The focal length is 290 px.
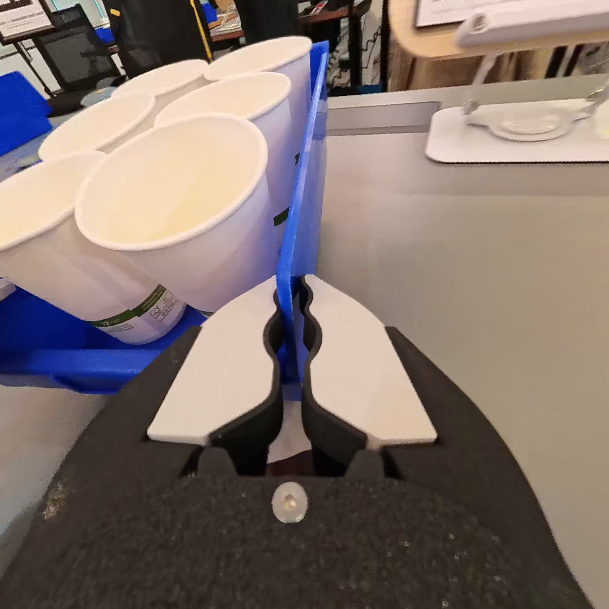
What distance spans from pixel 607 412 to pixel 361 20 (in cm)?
288.5

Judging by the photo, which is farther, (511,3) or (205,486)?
(511,3)

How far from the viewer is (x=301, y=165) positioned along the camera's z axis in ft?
0.460

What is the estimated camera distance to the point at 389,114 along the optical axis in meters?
0.488

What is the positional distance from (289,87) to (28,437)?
12.02 inches

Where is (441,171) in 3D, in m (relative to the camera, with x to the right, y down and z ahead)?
(0.163, -0.160, 0.356)

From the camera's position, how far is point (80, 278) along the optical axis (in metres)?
0.151

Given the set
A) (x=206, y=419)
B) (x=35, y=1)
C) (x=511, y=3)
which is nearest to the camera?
(x=206, y=419)

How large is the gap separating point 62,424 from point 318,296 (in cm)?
23.7

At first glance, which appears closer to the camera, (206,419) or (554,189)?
(206,419)

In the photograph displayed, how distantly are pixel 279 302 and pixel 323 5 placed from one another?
2.502 metres

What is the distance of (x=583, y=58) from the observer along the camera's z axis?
166.1cm

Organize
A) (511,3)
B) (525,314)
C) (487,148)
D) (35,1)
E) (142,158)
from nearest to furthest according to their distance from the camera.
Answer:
(142,158) → (525,314) → (511,3) → (487,148) → (35,1)

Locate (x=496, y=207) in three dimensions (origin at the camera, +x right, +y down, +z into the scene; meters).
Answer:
(0.191, -0.097, 0.299)

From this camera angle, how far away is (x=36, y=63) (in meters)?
3.051

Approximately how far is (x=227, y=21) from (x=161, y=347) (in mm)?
2948

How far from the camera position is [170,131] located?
0.485ft

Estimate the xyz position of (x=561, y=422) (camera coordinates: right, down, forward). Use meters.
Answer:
(0.146, 0.067, 0.173)

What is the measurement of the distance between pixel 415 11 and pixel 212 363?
0.364 metres

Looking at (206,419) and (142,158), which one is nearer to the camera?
(206,419)

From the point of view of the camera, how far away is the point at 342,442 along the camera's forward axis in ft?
0.226

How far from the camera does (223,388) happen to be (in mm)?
73

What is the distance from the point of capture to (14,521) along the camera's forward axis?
7.04 inches
